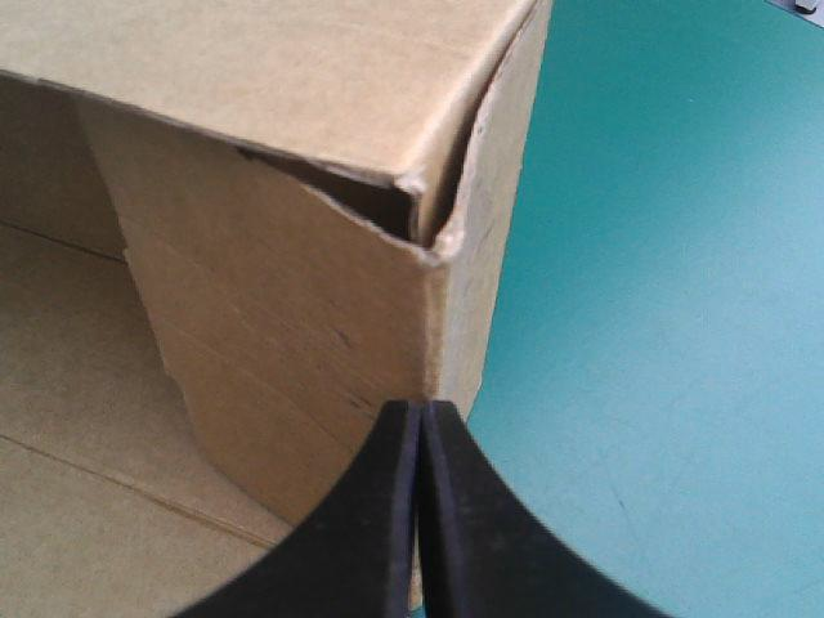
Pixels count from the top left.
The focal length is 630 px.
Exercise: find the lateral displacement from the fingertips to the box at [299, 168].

20 millimeters left, more or less.

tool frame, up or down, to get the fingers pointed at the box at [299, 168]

In gripper coordinates, the vertical direction toward the box at [299, 168] is up.

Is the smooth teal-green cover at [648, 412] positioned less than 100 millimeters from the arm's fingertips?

No

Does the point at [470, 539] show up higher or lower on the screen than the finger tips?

The point at [470, 539] is lower in the photo.

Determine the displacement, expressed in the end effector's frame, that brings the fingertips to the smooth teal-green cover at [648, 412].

You'd move 100 millimeters right, 78 millimeters down and 134 millimeters forward.

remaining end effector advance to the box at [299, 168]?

Estimated 5 millimeters.

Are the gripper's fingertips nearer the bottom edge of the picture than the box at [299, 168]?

Yes.

